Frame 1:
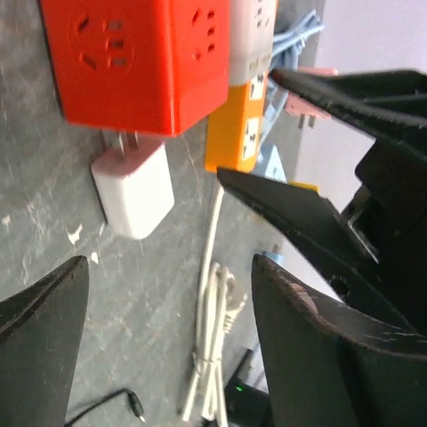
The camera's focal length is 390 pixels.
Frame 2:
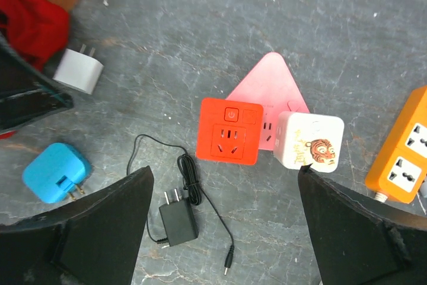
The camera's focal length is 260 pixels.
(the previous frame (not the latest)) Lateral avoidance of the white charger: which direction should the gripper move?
Right.
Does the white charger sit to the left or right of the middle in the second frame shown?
Left.
